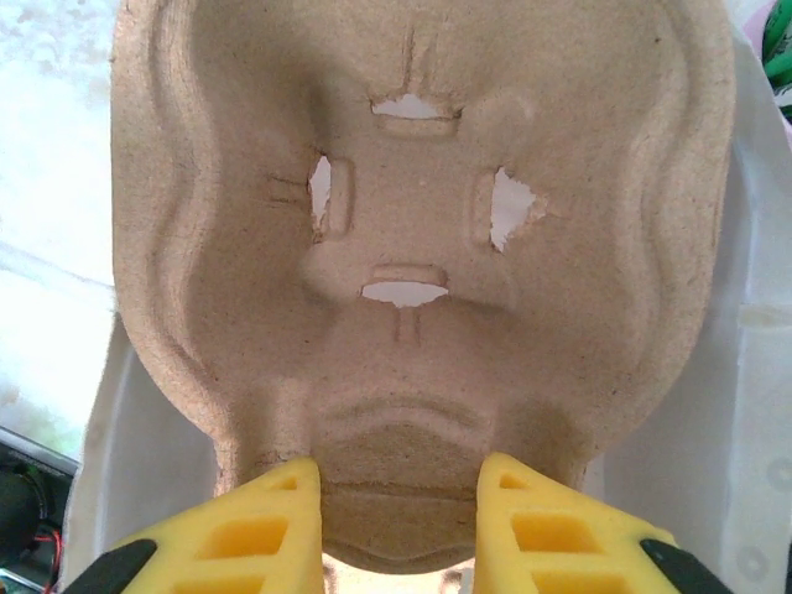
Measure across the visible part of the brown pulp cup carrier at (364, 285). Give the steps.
Physical size: about 10.1 cm
Endpoints: (116, 285), (709, 285)
Size in the image = 709 - 116 = 593 px
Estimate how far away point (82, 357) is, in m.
0.358
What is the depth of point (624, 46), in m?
0.082
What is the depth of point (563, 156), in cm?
9.7
